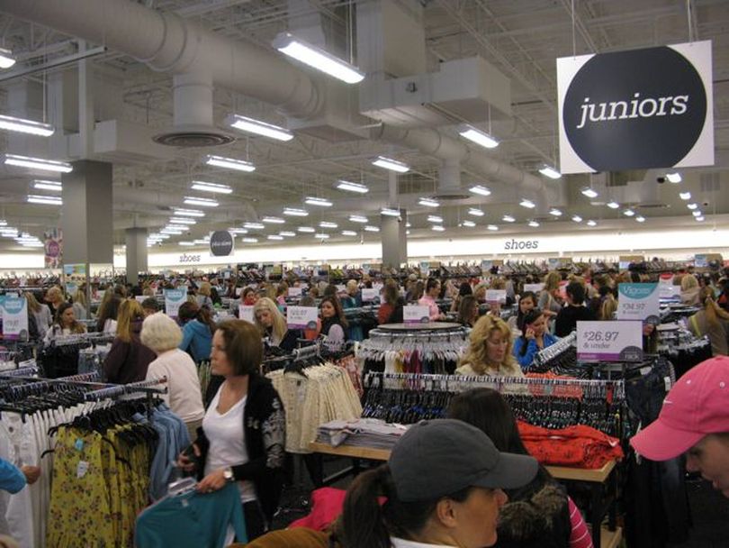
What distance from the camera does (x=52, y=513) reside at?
3592 millimetres

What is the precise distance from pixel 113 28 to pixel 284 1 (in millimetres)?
3885

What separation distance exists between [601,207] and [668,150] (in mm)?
28574

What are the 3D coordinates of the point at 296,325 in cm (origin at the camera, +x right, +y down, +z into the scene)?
(-73, 56, 744)

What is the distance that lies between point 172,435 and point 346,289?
10.4m

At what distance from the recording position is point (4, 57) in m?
7.29

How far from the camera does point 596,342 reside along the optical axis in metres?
4.86

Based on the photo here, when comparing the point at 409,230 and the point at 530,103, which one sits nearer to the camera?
the point at 530,103

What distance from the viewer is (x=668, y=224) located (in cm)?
3200

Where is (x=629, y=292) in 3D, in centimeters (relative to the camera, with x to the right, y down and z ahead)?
(274, 19, 712)

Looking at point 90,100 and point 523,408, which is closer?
point 523,408

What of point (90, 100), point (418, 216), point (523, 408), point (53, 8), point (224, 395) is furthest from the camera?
point (418, 216)

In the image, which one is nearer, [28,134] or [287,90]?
[287,90]

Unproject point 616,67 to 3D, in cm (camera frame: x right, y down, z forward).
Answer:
(196, -160, 534)

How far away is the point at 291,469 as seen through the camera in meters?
4.02

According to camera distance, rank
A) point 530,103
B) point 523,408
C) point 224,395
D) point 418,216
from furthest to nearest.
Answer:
point 418,216
point 530,103
point 523,408
point 224,395

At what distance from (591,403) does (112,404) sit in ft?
9.00

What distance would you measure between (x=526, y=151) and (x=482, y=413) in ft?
73.5

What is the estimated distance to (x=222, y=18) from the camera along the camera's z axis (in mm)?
11633

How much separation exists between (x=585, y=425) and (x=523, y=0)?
9.44 meters

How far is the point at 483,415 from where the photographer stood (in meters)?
2.46

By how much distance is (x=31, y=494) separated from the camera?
3623 mm

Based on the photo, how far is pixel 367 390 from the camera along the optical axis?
15.5 feet
